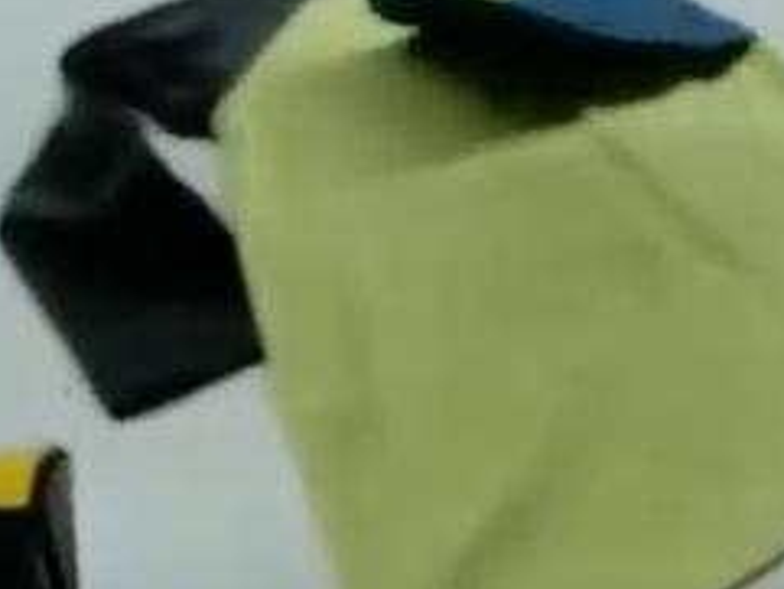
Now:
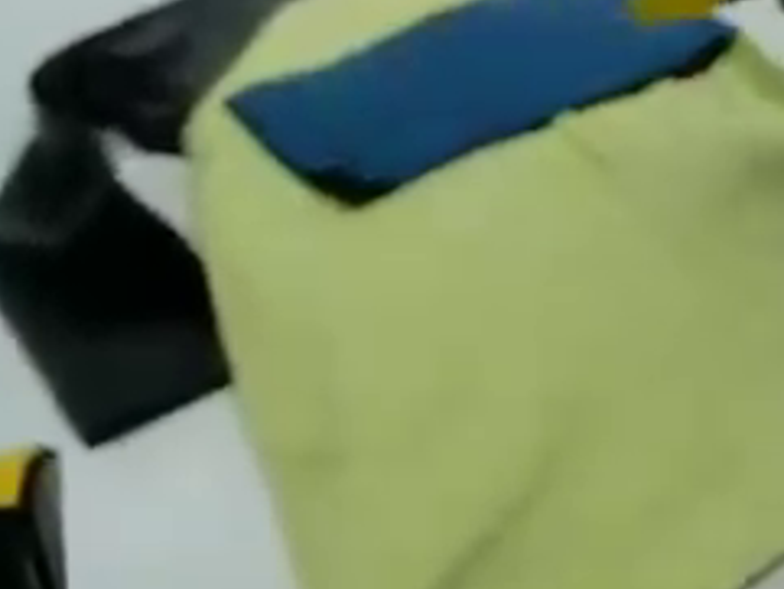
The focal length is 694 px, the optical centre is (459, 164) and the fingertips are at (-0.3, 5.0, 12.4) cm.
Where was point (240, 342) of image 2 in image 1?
[271, 319]
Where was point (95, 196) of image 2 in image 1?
[123, 172]
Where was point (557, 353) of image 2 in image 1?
[581, 338]
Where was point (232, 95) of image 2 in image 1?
[260, 83]
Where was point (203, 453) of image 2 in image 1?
[232, 429]
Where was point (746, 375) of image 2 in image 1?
[761, 366]
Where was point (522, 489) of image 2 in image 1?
[544, 472]
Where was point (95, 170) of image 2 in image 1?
[124, 146]
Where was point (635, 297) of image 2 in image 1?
[656, 287]
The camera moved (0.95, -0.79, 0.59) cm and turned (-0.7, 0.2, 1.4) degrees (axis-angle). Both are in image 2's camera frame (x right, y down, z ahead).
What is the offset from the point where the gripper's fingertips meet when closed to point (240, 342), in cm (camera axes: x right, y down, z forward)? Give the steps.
Match in image 1: (271, 319)
Lens distortion: too large to triangulate
Depth by eye ≈ 21.4 cm
Right of the camera ≈ -7.2 cm
Down from the camera ≈ 5.8 cm
Offset = (right, down, depth) - fingertips = (-7.2, 5.8, 21.4) - (-0.3, 5.0, 12.4) = (-6.9, 0.8, 9.0) cm
Is that point where the fingertips would close? no
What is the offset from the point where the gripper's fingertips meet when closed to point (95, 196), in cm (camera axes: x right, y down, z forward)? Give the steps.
Match in image 1: (123, 172)
Lens distortion: too large to triangulate
Depth by eye ≈ 25.1 cm
Right of the camera ≈ -14.6 cm
Down from the camera ≈ 1.3 cm
Offset = (right, down, depth) - fingertips = (-14.6, 1.3, 25.1) - (-0.3, 5.0, 12.4) = (-14.3, -3.7, 12.7) cm
Is that point where the fingertips would close? no
